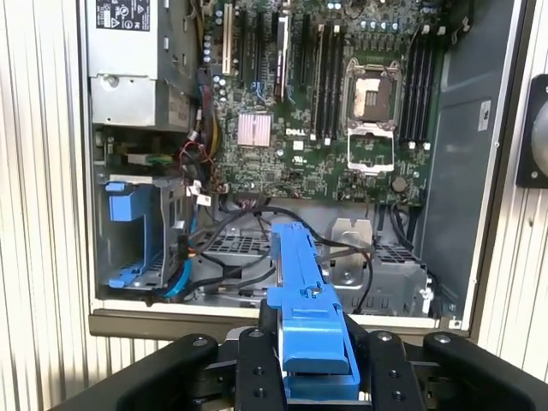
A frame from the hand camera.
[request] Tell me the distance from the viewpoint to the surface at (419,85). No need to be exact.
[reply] approx. 456 mm
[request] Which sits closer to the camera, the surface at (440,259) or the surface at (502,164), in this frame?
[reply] the surface at (502,164)
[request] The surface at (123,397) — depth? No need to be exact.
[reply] approx. 85 mm
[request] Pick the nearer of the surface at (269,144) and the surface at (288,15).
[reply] the surface at (288,15)
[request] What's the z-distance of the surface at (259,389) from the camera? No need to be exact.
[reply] approx. 88 mm
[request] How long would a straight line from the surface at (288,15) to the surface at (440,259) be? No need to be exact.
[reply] approx. 348 mm
